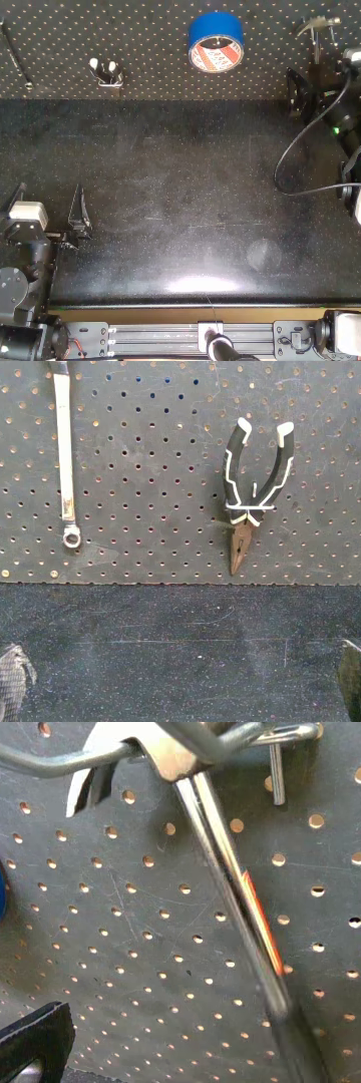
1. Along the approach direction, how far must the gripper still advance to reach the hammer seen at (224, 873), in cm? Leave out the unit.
3.6
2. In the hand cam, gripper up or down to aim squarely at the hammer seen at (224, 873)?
up
